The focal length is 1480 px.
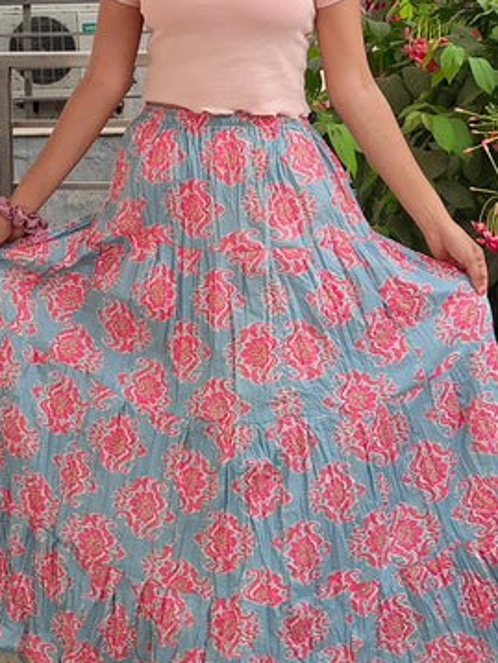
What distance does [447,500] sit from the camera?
2.30 m

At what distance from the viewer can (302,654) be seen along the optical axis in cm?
214

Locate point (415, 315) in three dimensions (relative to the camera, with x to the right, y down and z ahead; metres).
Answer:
(0.26, -0.02, 2.30)

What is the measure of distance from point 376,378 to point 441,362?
117mm

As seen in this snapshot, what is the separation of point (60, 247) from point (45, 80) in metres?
7.42

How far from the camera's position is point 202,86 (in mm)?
2242

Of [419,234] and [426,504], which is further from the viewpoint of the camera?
[419,234]

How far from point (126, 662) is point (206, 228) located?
0.66 meters

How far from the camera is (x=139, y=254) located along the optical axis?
7.50 ft

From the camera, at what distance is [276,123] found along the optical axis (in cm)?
227

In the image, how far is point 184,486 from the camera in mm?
2177

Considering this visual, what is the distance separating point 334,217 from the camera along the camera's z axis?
2.29 metres

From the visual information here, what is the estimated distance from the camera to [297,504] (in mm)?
2149

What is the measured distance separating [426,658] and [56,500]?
616 millimetres

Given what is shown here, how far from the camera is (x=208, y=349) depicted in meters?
2.19

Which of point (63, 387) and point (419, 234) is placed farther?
point (419, 234)

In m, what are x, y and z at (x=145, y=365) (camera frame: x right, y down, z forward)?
(-0.16, 0.05, 2.26)

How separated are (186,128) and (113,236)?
0.70ft

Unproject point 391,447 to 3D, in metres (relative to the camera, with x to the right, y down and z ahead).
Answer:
(0.22, 0.18, 2.26)

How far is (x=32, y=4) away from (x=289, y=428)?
7.26 meters
